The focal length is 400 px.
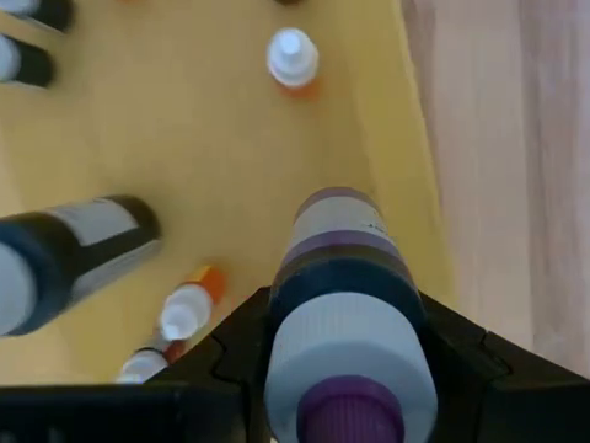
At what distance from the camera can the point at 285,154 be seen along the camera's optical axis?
0.174 metres

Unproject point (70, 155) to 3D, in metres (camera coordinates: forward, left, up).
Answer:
(0.180, 0.102, 0.030)

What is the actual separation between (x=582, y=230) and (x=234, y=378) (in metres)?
0.176

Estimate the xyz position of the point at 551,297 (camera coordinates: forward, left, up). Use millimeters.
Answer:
(179, -116, -34)

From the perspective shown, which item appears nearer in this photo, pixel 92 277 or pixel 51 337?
pixel 92 277

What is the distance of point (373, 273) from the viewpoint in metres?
0.075

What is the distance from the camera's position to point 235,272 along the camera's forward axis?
185 millimetres

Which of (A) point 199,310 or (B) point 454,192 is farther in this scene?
(B) point 454,192

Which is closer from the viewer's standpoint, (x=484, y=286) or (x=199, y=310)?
(x=199, y=310)

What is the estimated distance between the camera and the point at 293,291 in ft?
0.255

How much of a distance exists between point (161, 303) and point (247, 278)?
4.4cm

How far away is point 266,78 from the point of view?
0.169m

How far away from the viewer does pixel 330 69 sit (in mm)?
166

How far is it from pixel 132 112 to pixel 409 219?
0.431 feet

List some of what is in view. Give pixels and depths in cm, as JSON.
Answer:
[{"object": "purple-capped bottle", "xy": [346, 307], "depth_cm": 6.7}, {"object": "large dark bottle", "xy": [32, 266], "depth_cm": 9.8}]

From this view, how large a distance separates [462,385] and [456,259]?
4.82 inches

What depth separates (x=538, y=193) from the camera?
0.559 feet

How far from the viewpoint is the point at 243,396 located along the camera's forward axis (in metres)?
0.060
